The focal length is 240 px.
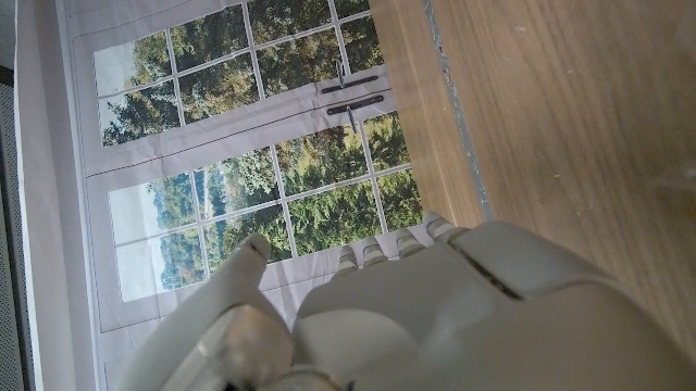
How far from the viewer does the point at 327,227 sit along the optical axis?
51.9 centimetres

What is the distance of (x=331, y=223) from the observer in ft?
1.702

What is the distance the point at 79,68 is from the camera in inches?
23.60

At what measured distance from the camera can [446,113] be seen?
27.8cm

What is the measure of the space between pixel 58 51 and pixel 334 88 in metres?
0.710

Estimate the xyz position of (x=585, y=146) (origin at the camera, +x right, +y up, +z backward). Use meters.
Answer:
(0.122, 0.026, -0.121)

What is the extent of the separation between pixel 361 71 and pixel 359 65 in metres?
0.013

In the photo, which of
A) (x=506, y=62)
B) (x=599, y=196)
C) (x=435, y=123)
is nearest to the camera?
(x=599, y=196)

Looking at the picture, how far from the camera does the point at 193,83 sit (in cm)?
57.2

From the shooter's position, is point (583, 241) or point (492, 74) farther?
point (492, 74)

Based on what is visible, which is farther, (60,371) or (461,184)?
(60,371)

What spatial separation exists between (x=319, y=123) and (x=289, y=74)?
0.415 ft

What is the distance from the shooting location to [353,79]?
53.6 cm

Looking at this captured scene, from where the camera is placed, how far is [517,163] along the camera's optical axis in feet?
0.579

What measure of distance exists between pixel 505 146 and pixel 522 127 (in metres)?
0.025

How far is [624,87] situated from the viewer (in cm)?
9.9

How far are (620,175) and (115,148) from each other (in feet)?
2.671

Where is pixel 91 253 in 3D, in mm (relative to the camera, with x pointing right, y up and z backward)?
(-571, -109, -550)

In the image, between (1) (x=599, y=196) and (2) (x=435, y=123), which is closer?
(1) (x=599, y=196)

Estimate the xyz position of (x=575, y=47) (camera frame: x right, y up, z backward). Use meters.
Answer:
(0.111, 0.067, -0.115)

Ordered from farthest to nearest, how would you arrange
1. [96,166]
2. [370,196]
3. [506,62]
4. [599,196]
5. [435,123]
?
[96,166], [370,196], [435,123], [506,62], [599,196]

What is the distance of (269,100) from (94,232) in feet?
1.606

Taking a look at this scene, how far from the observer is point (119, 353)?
1.722 ft
